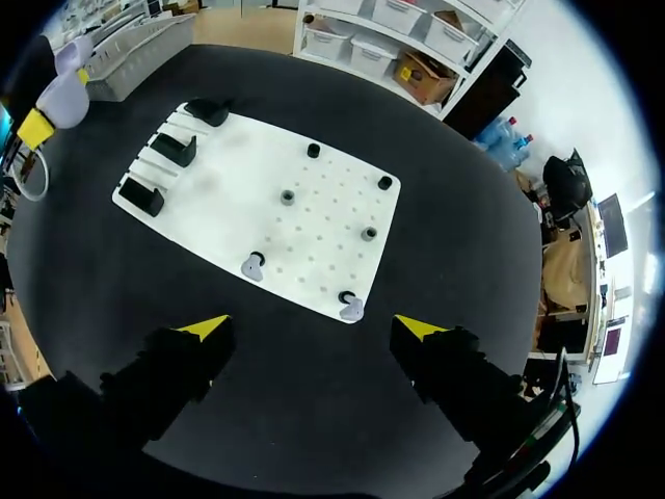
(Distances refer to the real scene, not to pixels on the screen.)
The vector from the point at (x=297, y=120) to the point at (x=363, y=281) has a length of 19.5 cm.
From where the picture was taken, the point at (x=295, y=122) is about 23.0 cm away.
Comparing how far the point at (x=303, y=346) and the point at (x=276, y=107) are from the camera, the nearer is the point at (x=303, y=346).
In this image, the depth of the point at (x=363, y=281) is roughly 19.1 cm.
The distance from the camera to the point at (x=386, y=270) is 20.2 cm.
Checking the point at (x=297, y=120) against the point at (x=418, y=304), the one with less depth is the point at (x=418, y=304).
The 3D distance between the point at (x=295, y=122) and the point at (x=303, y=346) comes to 23.8 cm.
